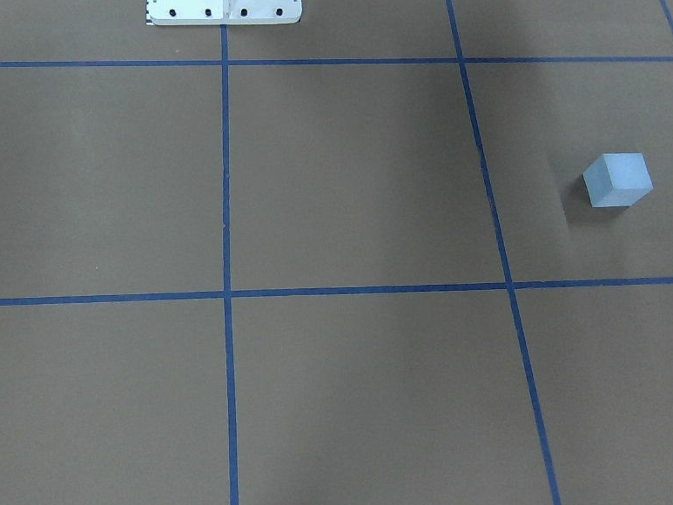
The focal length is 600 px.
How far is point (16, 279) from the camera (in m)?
0.826
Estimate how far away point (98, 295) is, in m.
0.822
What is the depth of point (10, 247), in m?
0.845
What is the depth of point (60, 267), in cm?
84.1
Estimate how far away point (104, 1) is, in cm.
103.3
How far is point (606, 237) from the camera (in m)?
0.899
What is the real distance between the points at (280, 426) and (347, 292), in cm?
20.3
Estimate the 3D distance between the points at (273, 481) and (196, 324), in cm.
22.1
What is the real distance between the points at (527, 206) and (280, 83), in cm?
43.1
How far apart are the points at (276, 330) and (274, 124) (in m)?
0.332
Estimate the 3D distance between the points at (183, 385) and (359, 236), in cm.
32.5
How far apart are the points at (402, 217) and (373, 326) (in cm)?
17.6
